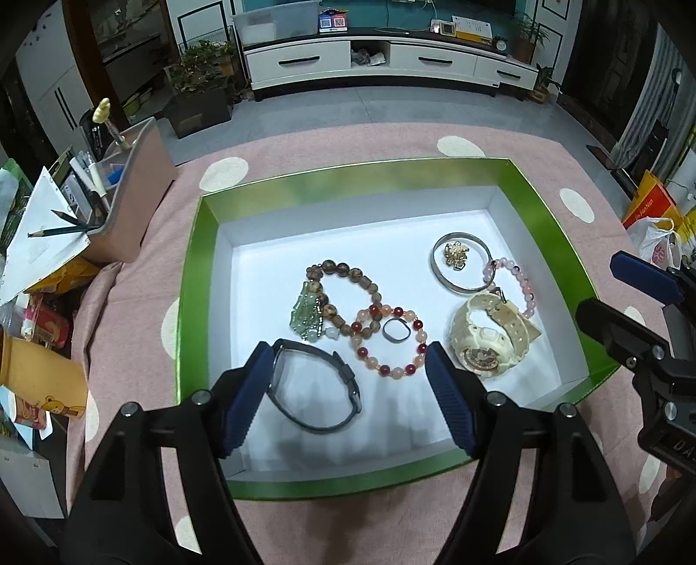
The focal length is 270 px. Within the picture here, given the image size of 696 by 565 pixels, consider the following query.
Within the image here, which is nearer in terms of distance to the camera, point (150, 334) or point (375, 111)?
point (150, 334)

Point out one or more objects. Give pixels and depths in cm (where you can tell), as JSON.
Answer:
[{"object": "silver bangle", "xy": [460, 270]}, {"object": "black watch", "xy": [313, 386], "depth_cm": 18.3}, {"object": "green pendant", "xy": [306, 313], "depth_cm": 20.0}, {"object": "cream watch", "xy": [486, 339], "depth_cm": 15.5}, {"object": "dark ring", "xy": [396, 331]}, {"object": "pink bead bracelet", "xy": [517, 283]}]

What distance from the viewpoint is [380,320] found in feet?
0.679

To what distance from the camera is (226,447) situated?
5.9 cm

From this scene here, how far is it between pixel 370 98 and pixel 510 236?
1.498 m

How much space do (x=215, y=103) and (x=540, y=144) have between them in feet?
5.067

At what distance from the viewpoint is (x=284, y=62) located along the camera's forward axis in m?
1.154

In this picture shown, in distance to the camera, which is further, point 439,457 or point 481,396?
point 439,457

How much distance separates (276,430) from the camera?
0.166 m

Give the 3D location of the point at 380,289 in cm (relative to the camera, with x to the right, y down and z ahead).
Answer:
(2.7, 1.1, 22.1)

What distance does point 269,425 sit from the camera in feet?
0.549

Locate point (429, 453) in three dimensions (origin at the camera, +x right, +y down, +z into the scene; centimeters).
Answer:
(5.0, 11.0, 13.2)

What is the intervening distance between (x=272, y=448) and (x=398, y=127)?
1.360ft

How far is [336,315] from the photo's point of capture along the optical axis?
0.671ft

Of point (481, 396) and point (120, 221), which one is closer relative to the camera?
point (481, 396)

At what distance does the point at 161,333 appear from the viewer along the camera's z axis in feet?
0.671

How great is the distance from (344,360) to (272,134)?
1.281 metres

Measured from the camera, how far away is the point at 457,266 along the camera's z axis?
8.93 inches
